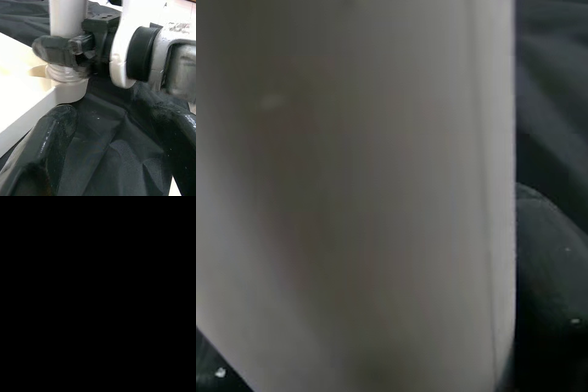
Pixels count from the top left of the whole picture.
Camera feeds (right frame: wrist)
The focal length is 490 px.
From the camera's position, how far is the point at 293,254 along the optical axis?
59 millimetres

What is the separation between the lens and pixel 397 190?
56 mm

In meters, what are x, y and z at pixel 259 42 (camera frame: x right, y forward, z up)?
(-0.012, 0.044, 0.014)

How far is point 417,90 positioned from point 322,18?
0.01 m

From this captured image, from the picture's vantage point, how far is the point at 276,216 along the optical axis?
56 mm

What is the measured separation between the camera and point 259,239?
0.189 ft

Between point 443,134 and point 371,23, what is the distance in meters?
0.01

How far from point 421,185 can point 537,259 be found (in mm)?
20

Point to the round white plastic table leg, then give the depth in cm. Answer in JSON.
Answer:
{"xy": [300, 144], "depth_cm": 5.0}

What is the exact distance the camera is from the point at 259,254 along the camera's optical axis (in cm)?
5.9

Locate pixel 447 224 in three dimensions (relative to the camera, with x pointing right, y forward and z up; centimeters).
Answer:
(0.7, 6.1, -0.3)

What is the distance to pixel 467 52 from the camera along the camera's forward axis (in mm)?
53

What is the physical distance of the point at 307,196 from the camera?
0.178 ft

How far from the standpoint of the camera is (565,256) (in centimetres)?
6.6

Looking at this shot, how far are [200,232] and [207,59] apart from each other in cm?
2.2
